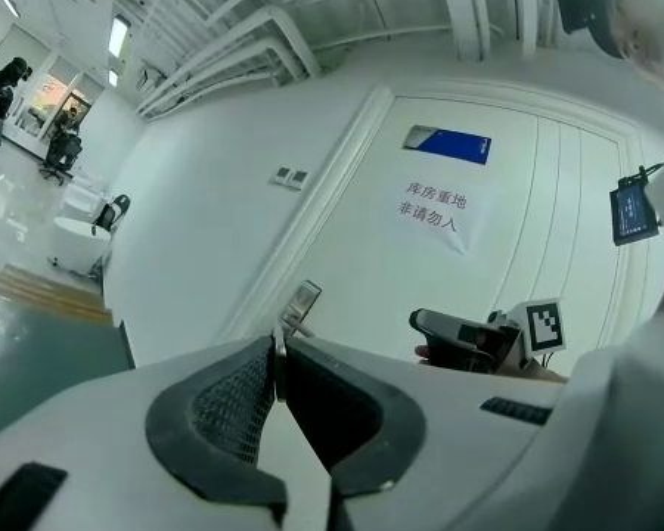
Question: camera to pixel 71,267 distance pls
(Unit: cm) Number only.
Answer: 141.6

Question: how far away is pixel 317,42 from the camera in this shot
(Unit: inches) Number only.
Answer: 43.6

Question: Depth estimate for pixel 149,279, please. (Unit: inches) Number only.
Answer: 48.1

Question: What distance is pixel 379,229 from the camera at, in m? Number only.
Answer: 0.724

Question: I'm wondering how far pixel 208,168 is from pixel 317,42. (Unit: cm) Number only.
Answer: 122.1

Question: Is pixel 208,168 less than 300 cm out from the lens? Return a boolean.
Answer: True

